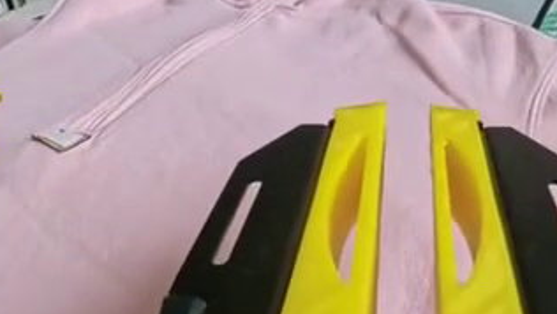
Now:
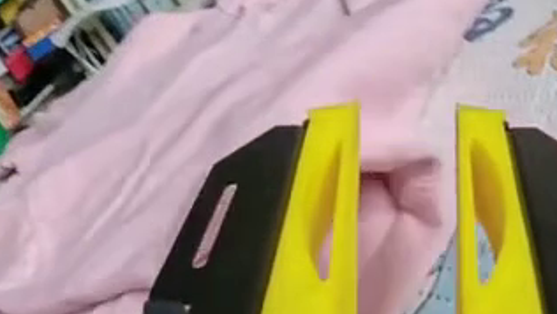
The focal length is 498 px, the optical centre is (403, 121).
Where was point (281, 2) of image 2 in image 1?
[301, 8]
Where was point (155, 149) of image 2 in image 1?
[146, 140]
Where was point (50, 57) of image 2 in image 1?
out of view
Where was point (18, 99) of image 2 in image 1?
out of view
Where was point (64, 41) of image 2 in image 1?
out of view
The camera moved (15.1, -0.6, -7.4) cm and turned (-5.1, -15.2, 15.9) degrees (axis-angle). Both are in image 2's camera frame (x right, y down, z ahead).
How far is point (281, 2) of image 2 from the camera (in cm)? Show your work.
Same point in image 1: (301, 8)
Lens distortion: small
Corrected for the turn = (301, 8) rotated by (5.1, 15.2, -15.9) degrees = (399, -21)
Shift in x = 399 − 281 = 118 px
Pixels from centre = 399 − 403 = -4 px
Depth = (focal length × move right − pixels from centre × move ahead) / shift = (498 × 15.1 − (-4) × (-7.4)) / 118 = (7519.8 − 29.6) / 118 = 7490.2 / 118 = 63.5 cm
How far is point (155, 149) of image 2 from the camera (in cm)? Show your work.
Same point in image 1: (146, 140)
Lens distortion: too large to triangulate
Depth ≈ 44.4 cm
